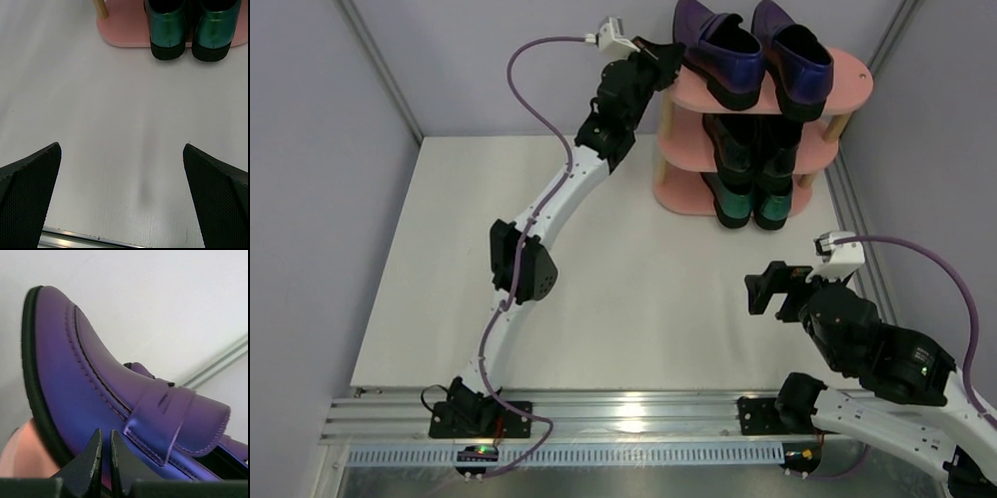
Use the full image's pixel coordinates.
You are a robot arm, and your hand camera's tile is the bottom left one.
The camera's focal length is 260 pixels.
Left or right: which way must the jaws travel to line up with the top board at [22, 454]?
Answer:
left
